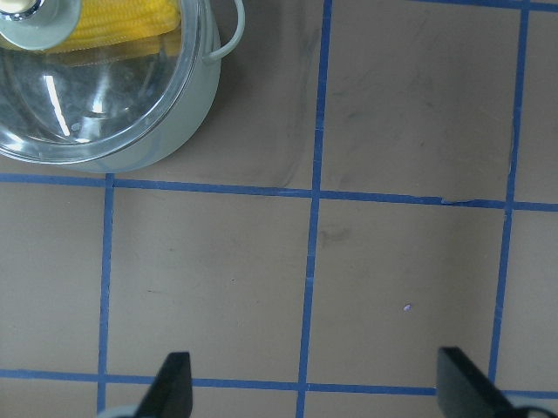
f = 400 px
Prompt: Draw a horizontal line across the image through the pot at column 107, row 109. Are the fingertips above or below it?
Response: below

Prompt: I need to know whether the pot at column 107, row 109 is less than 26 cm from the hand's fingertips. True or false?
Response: false

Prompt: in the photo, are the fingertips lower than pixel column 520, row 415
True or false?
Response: false

